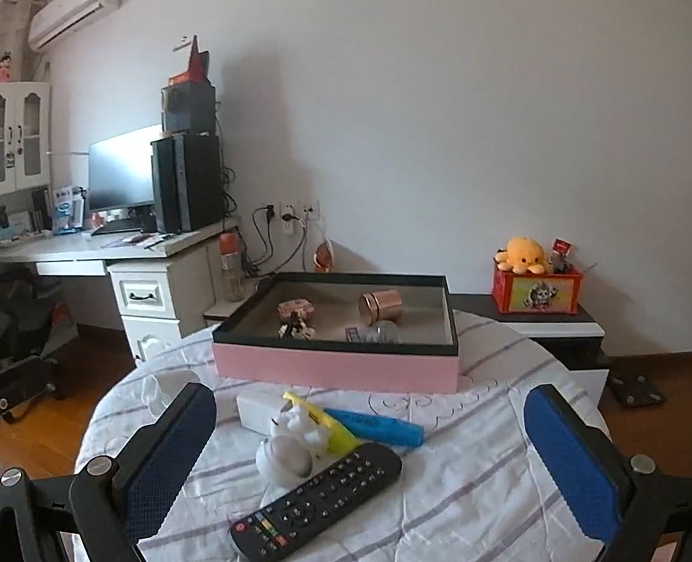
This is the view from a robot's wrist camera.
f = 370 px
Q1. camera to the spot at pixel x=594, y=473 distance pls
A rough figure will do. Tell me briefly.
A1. It's about 6 centimetres away.

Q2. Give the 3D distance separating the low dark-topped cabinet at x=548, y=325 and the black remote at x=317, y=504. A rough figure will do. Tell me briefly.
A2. Around 117 centimetres.

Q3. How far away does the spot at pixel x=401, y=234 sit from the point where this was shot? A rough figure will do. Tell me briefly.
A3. 144 centimetres, roughly.

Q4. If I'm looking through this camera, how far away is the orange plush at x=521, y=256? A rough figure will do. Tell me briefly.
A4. Close to 120 centimetres.

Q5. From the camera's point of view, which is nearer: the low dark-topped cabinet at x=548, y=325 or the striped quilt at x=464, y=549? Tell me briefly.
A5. The striped quilt is nearer.

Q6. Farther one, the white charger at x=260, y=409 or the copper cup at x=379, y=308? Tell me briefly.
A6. The more distant is the copper cup.

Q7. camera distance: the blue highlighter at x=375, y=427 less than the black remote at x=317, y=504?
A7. No

